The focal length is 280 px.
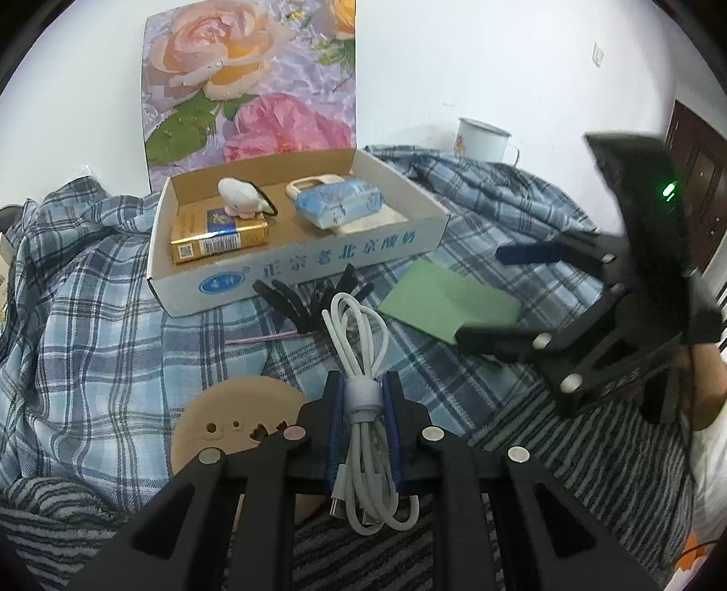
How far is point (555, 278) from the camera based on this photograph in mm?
250

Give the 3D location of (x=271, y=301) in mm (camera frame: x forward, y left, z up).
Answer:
(169, 58, -4)

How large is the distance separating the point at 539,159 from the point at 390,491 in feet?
3.077

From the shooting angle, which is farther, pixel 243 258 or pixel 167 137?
pixel 167 137

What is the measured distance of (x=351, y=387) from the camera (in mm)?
113

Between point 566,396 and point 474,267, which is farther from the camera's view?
point 474,267

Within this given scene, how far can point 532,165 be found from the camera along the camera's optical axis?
67.7 cm

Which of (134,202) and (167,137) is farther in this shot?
(167,137)

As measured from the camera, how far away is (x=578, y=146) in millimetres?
707

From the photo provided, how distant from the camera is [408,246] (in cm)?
23.5

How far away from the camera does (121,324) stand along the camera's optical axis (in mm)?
160

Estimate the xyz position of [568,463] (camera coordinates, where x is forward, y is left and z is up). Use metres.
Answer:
(0.105, -0.116, -0.092)

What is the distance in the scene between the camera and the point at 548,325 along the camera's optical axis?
0.661 ft

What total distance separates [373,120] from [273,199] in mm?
277

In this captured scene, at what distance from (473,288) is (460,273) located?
0.030 m

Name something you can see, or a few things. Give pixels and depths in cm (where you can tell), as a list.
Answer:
- white plush toy [242,197]: 20.2 cm
- plaid cloth [88,318]
- white enamel mug [482,140]: 40.9 cm
- blue tissue pack [340,202]: 23.4 cm
- gold pack [221,236]: 20.4 cm
- open cardboard box [317,268]: 19.9 cm

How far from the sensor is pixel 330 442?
2.93 inches

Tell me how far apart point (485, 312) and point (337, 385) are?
13.4 cm
